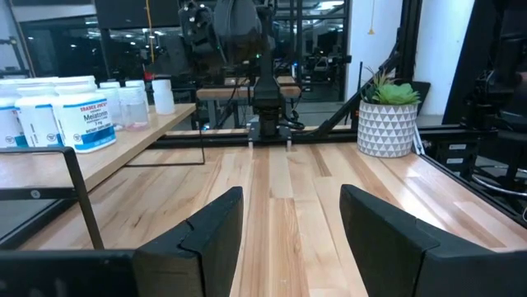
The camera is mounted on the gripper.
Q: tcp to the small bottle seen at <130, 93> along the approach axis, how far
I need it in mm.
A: Approximately 291 millimetres.
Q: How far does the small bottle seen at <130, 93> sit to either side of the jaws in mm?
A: 207 millimetres left, roughly.
